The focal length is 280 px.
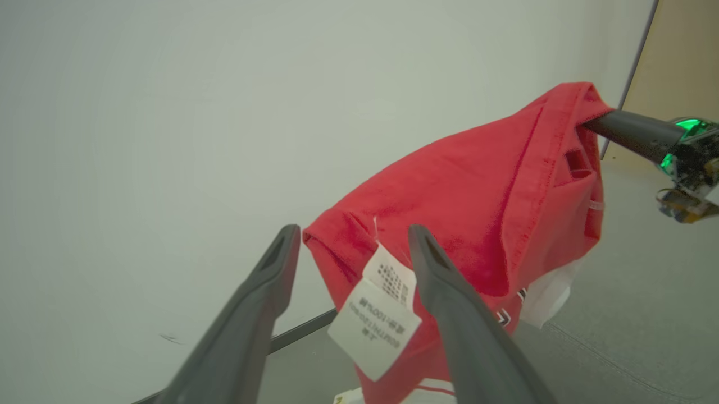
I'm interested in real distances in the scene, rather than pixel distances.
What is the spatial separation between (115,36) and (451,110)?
66.3 centimetres

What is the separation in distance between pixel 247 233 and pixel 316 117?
25.4cm

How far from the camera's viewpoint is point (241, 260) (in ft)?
1.749

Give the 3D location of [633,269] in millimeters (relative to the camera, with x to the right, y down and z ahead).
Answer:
(451, 123, 428)

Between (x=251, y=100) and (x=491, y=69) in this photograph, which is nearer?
(x=251, y=100)

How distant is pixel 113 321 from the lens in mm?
437

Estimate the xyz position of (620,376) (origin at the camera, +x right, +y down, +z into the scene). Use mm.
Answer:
(317, 220, 310)

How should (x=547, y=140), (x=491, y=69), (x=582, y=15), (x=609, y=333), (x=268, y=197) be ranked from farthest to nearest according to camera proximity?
(x=582, y=15), (x=491, y=69), (x=268, y=197), (x=609, y=333), (x=547, y=140)

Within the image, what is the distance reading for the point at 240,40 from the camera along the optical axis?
15.46 inches

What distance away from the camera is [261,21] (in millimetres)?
399

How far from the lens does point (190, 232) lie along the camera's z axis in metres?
0.458

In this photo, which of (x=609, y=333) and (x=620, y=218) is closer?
(x=609, y=333)

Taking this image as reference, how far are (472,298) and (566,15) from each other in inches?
45.49

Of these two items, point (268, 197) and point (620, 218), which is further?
point (620, 218)

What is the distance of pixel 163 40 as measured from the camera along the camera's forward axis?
1.130ft

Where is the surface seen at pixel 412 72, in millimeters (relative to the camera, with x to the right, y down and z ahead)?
(117, -266, 591)

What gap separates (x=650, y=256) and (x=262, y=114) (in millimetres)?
722

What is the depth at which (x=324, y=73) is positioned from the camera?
1.588 feet

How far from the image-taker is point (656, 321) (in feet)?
1.118

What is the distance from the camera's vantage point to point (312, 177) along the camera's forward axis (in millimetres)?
552

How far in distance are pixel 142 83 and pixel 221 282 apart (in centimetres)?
36.2

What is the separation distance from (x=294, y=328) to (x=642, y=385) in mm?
642

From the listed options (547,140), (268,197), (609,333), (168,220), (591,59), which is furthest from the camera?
(591,59)
